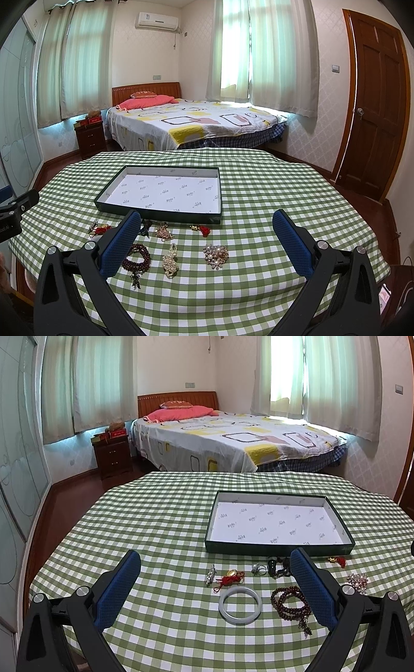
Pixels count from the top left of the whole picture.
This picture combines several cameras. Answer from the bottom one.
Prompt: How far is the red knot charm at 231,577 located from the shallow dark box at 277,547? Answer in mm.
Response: 106

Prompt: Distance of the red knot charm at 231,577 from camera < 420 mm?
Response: yes

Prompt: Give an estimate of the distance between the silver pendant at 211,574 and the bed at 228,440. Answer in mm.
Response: 767

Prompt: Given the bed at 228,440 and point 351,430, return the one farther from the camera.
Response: point 351,430

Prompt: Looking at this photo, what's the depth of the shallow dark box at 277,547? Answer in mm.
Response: 331

